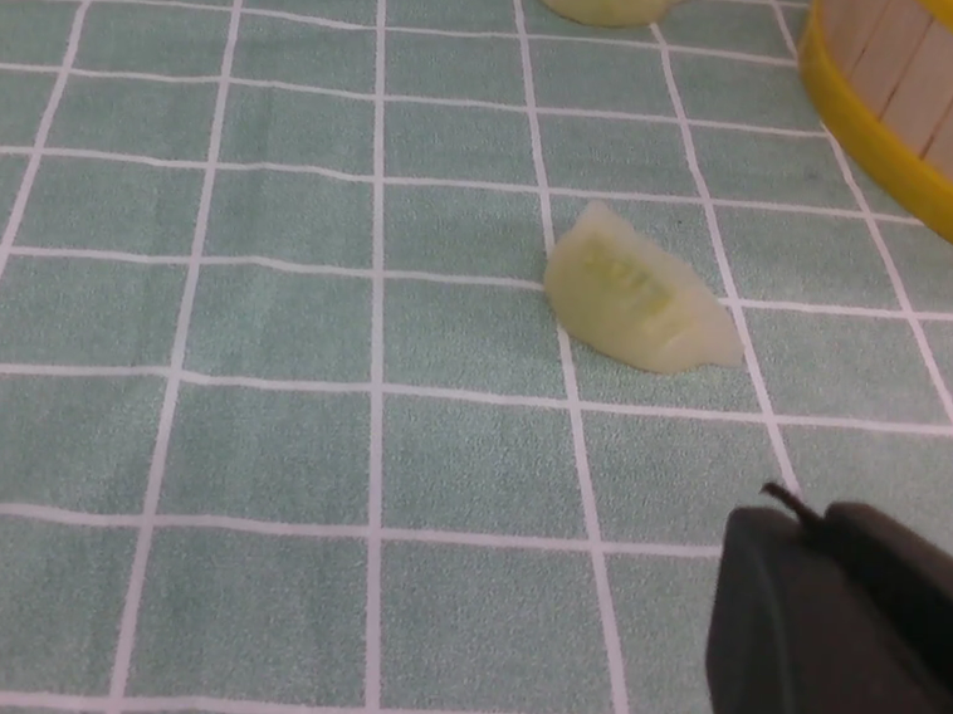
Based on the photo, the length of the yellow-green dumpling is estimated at 5.2cm.
